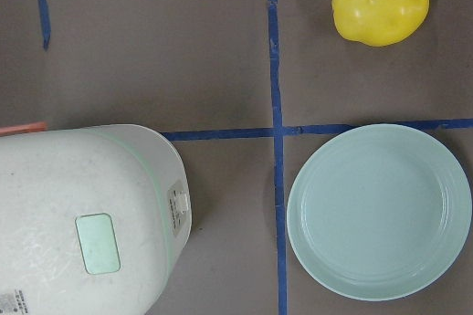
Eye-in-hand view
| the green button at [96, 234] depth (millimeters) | 306 |
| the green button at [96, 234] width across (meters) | 0.026 |
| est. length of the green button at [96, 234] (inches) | 1.8 |
